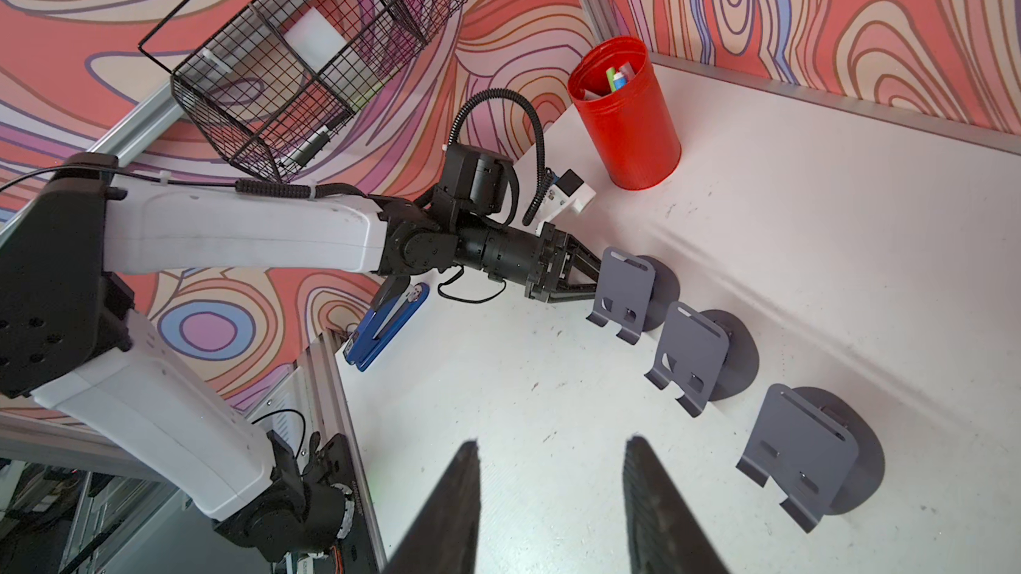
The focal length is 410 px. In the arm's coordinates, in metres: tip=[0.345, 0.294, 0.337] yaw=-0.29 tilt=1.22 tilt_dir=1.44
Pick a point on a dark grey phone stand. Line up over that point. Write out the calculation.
Dark grey phone stand: pixel (813, 445)
Going straight down, the gripper lands at: (729, 568)
Gap right in the image ≈ 0.079 m
Gap up in the image ≈ 0.057 m
Image right, in the arm's axes = (cos(yaw), sin(yaw)) = (cos(-0.29), sin(-0.29)) = (0.958, -0.286)
Image up, in the arm's axes = (-sin(yaw), cos(yaw)) = (0.286, 0.958)
Move = gap right · image right + gap up · image up = 0.079 · (0.958, -0.286) + 0.057 · (0.286, 0.958) = (0.092, 0.032) m
Goal = tip + move = (0.345, 0.294) + (0.092, 0.032) = (0.437, 0.326) m
Distance to move = √(0.092² + 0.032²) = 0.097 m
Lined up before the move (within 0.02 m)? 0.097 ≥ 0.02, so no
